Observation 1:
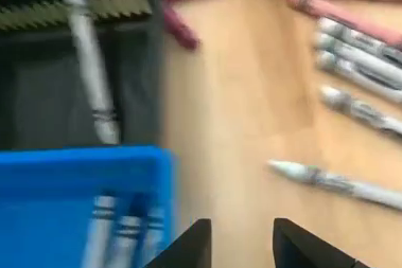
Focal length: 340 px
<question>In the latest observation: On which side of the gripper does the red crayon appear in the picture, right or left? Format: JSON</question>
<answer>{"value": "right"}</answer>
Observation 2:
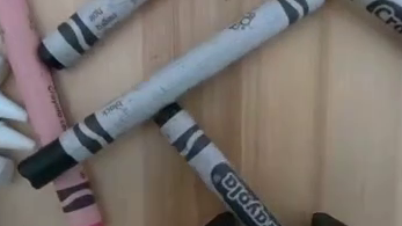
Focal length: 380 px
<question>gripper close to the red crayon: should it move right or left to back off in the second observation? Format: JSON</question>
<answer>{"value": "right"}</answer>
